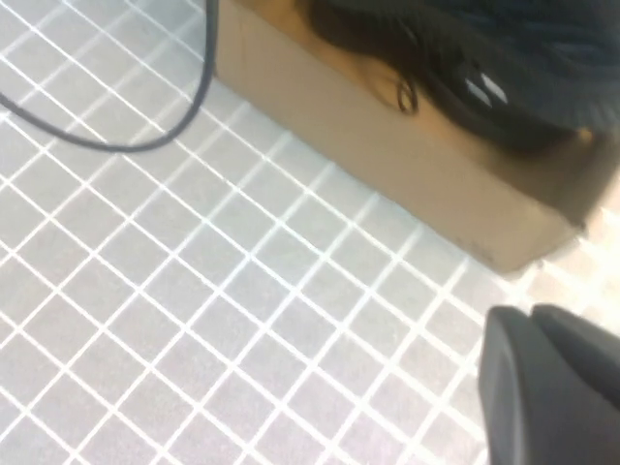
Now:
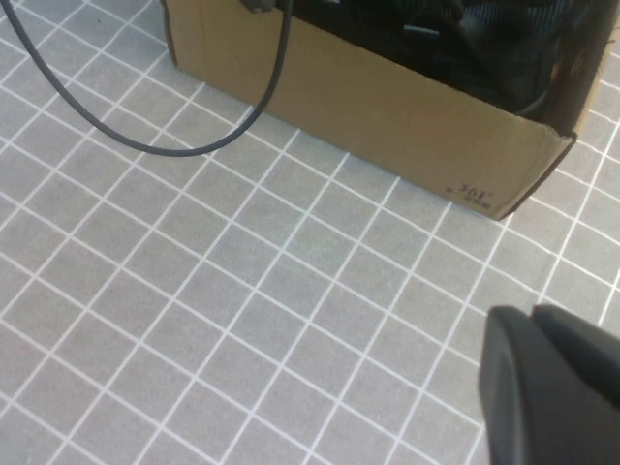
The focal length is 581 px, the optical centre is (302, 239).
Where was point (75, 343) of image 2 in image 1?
[88, 360]
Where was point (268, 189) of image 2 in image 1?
[290, 227]
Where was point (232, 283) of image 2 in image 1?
[244, 319]
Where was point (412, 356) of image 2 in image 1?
[406, 413]
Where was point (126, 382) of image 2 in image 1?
[132, 405]
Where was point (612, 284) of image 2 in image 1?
hidden
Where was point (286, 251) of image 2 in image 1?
[299, 292]
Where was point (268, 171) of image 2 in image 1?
[292, 208]
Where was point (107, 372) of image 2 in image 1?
[115, 393]
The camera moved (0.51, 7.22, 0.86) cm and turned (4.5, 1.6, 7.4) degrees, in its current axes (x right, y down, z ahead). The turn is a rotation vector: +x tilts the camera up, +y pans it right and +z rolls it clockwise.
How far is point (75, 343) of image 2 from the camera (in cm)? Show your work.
Same point in image 1: (88, 360)
Lens distortion: small
With the camera's turn undone = (88, 360) rotated by (-4.5, -1.6, -7.4) degrees = (86, 439)
Disparity in y = 439 - 343 = 96 px
Pixels from centre = 439 - 239 = 200 px
Depth = (focal length · move down - pixels from centre · move ahead) / disparity = (581 · 7.22 - 200 · 0.86) / 96 = (4194.82 - 172) / 96 = 4022.82 / 96 = 41.9 cm
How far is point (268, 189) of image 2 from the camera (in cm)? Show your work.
Same point in image 1: (290, 227)
Lens distortion: small
With the camera's turn undone = (290, 227) rotated by (-4.5, -1.6, -7.4) degrees = (275, 275)
Disparity in y = 275 - 189 = 86 px
Pixels from centre = 275 - 239 = 36 px
Depth = (focal length · move down - pixels from centre · move ahead) / disparity = (581 · 7.22 - 36 · 0.86) / 86 = (4194.82 - 30.96) / 86 = 4163.86 / 86 = 48.4 cm
